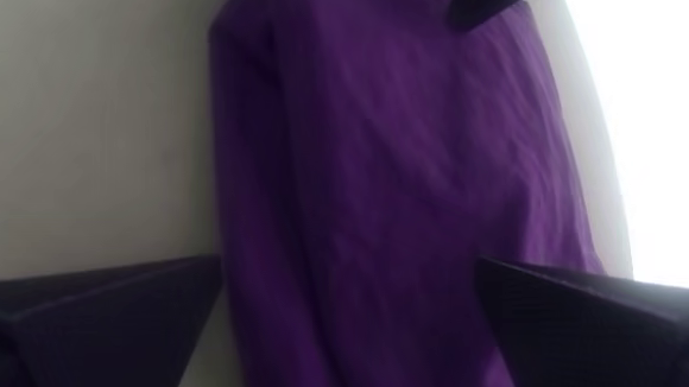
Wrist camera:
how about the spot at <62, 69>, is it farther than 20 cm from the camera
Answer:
no
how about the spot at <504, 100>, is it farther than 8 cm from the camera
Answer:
yes
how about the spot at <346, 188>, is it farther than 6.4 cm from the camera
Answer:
yes
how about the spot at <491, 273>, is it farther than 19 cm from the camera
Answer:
no
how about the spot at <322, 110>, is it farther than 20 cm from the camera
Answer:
no
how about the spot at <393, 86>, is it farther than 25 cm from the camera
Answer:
no
